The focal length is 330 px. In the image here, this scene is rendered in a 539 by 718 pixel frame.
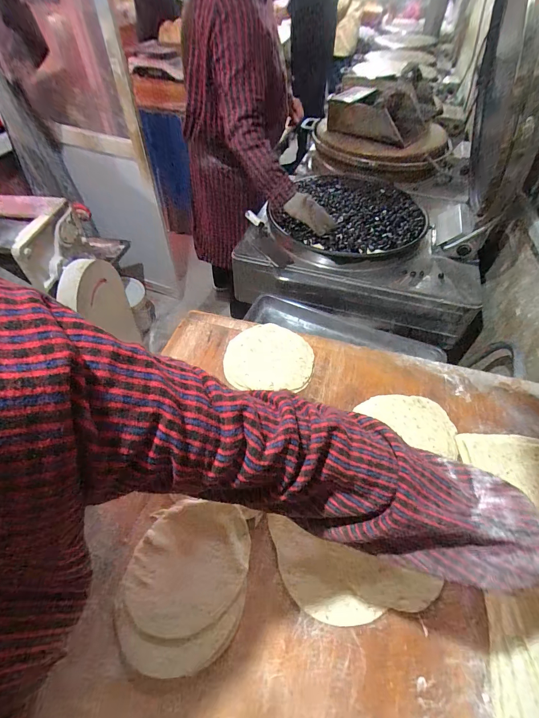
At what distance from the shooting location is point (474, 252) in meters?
1.04

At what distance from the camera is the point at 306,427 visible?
26.8cm

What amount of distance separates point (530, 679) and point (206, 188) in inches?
64.08

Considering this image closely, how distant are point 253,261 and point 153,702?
3.411 ft

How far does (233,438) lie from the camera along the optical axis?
216 millimetres

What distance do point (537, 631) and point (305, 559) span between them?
0.864 ft

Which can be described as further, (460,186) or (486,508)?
(460,186)

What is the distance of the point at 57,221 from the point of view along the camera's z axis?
1174mm

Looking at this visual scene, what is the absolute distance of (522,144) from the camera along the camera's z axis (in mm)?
651

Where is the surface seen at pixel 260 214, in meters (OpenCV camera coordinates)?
(-0.035, -0.542, 1.235)

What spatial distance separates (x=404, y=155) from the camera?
1352 mm

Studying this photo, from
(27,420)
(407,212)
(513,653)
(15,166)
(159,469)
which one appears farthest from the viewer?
(15,166)

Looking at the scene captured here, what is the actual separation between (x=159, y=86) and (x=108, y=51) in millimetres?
1008

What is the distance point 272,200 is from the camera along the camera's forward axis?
1115 millimetres

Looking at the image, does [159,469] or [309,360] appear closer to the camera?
[159,469]

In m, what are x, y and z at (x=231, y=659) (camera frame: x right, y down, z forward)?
(-0.043, 0.340, 0.372)

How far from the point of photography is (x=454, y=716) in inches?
13.78

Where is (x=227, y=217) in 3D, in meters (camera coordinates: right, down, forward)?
(-0.189, -0.632, 1.469)

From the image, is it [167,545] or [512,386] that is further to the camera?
[512,386]

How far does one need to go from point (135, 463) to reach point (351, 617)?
1.216 ft

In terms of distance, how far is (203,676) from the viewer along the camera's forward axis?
0.36 m

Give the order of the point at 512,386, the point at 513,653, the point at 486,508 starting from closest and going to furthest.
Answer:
the point at 486,508 → the point at 513,653 → the point at 512,386

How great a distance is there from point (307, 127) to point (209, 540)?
1763 millimetres
